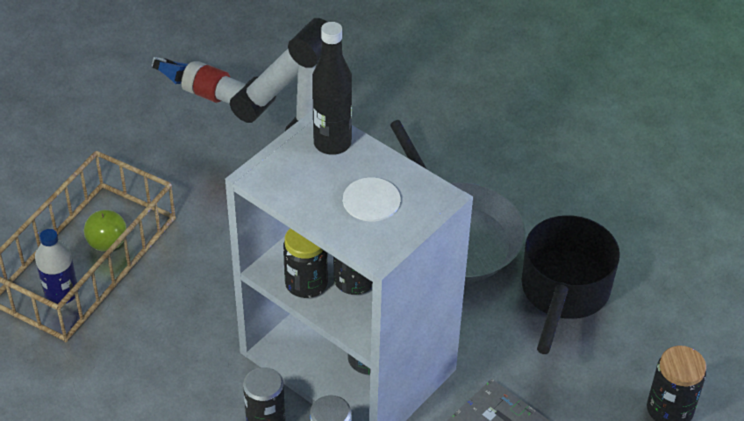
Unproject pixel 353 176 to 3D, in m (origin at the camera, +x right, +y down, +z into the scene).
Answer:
(-0.029, -0.052, 2.205)

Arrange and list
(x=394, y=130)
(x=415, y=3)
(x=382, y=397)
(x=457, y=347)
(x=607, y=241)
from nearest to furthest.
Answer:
(x=382, y=397), (x=457, y=347), (x=607, y=241), (x=394, y=130), (x=415, y=3)

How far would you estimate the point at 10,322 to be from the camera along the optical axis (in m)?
2.56

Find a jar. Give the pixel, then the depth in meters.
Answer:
(676, 384), 2.343 meters

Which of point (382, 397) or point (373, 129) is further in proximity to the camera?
point (373, 129)

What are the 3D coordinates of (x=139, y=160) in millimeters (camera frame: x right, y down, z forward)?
(-462, -100, 2842)

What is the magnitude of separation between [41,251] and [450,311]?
0.72 metres

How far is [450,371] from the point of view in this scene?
248.7 cm

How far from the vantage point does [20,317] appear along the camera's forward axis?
100.69 inches

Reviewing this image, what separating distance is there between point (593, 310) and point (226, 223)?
710mm

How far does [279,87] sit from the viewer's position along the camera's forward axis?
263.4cm

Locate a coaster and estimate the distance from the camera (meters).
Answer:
(371, 199), 2.168 meters

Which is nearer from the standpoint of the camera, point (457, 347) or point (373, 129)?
point (457, 347)

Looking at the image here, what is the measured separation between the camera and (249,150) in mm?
2865

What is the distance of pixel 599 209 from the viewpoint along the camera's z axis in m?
2.77

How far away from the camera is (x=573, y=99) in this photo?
2.98m

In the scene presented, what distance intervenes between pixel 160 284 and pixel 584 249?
2.588ft

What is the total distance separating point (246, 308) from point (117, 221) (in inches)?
14.52

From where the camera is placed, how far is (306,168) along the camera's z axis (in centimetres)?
221.5
